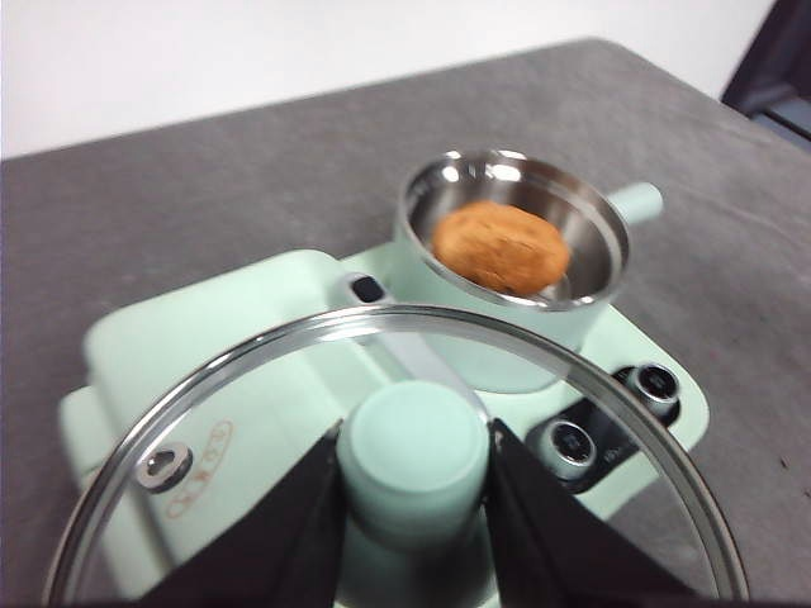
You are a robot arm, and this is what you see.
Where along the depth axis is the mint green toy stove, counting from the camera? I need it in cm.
31.0 cm, roughly.

